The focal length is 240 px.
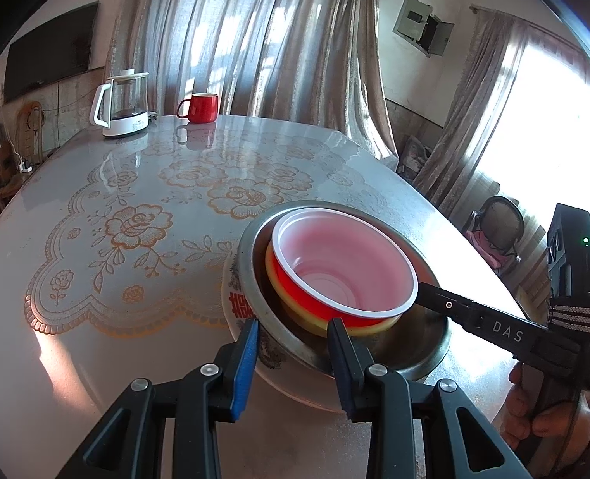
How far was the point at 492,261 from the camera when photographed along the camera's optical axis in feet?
4.491

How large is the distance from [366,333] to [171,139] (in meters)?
0.549

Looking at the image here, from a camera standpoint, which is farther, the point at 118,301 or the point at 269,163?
the point at 269,163

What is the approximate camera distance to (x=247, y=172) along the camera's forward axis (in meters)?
0.401

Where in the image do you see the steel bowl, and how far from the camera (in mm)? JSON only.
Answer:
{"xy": [407, 348], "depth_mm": 147}

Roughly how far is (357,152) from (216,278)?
2.043 ft

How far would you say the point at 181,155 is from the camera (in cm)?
40.4

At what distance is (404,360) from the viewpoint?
0.136 meters

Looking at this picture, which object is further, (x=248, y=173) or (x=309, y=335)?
(x=248, y=173)

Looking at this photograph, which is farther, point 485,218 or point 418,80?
point 418,80

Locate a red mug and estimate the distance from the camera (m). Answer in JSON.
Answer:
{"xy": [200, 108], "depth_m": 0.562}

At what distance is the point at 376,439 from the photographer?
0.141 ft

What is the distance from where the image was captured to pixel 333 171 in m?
0.501

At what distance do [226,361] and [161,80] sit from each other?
187.7cm

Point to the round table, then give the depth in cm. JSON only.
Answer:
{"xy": [101, 340], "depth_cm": 13.2}

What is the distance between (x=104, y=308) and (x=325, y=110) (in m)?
1.826

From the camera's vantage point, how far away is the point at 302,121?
169.1 centimetres

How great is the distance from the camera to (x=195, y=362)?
5.87 inches

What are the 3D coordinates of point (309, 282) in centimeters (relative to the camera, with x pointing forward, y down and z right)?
(19.4, 3.5, 1.2)

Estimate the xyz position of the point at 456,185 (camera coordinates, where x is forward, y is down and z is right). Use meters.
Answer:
(1.915, -0.574, 1.583)
